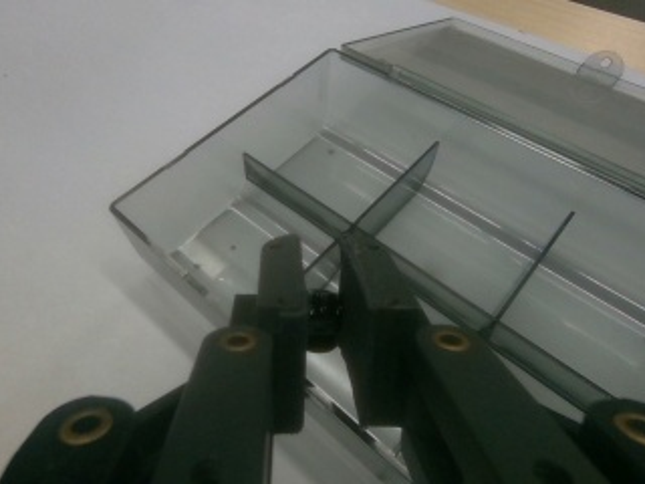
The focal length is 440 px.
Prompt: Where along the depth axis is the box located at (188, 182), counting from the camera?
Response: Around 0.171 m.

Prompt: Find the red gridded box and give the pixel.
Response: This photo doesn't show any red gridded box.

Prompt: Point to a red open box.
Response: The camera can't see the red open box from here.

